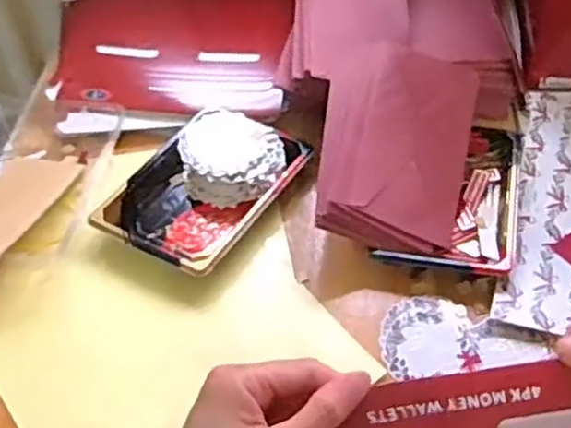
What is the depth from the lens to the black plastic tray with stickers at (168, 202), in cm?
58.8
